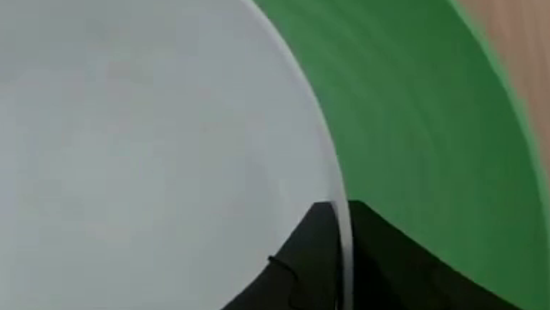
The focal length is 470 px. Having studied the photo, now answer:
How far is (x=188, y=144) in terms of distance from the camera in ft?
0.45

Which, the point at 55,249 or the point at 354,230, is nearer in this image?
the point at 354,230

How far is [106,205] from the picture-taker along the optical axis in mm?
142

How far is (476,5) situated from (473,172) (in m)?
0.07

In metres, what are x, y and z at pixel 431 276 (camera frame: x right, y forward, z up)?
(0.023, 0.068, -0.018)

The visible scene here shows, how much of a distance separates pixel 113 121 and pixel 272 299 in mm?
96

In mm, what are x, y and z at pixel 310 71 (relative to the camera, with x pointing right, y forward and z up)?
(12, 158, 29)

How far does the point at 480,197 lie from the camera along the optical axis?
0.13 m

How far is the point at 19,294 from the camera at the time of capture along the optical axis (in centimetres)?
14.6

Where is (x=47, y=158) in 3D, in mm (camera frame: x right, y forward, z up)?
(-69, 145, -1)

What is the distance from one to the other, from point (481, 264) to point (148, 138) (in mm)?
101

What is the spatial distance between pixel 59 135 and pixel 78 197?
0.02m

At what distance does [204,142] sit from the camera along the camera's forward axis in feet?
0.44

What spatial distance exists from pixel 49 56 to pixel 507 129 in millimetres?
134

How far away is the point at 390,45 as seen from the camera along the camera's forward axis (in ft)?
0.47

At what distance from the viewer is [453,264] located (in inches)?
5.18

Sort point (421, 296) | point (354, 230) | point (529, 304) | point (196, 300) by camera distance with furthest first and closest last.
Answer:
point (196, 300) → point (529, 304) → point (354, 230) → point (421, 296)

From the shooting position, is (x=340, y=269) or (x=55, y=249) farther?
(x=55, y=249)

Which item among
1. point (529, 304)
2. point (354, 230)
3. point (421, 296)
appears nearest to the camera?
point (421, 296)

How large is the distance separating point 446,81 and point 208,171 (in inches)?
2.97

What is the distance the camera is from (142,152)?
0.458 feet

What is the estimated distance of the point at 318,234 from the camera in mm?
86

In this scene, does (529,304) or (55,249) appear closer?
(529,304)
